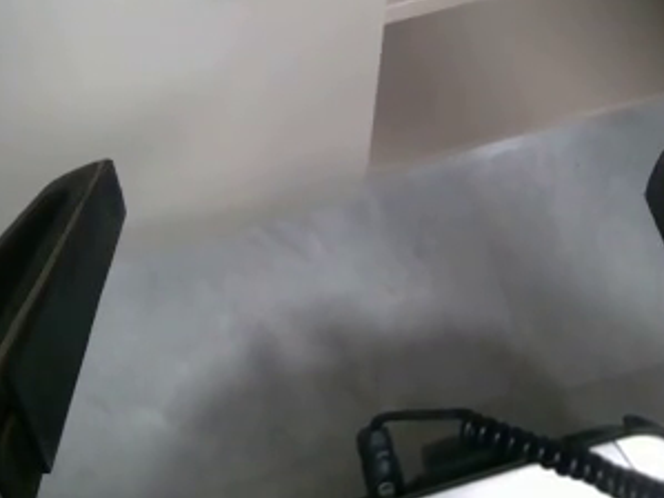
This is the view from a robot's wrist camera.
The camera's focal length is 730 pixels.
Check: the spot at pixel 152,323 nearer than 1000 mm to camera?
Yes
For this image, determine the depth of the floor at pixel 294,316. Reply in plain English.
It's about 741 mm away.
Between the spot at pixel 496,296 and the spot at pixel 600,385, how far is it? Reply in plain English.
Close to 138 mm.
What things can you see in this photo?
I can see dark gripper fingers at the edges, a coiled black cable, part of a white object with black edging, a smooth grey surface and pale walls.
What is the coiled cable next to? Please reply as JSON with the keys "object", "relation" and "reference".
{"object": "coiled black cable", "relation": "next to", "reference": "white object with black edging"}
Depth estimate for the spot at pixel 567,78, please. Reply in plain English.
I'd estimate 665 mm.
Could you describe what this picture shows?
It is a tilted, slightly blurry gripper's-eye view of a bare grey surface meeting pale walls, with a coiled black cable and part of a white object at the bottom.
